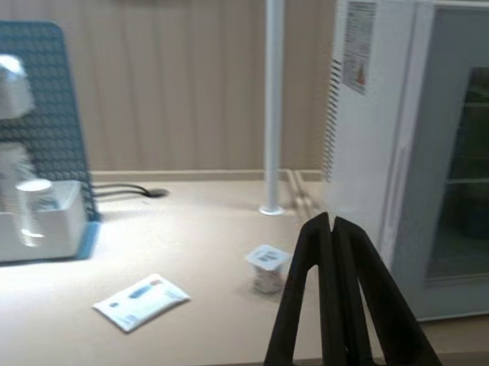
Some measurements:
Determine the physical width of the white packet at column 135, row 305.
[A] 25 centimetres
[B] 6 centimetres
[C] 12 centimetres
[D] 3 centimetres

[C]

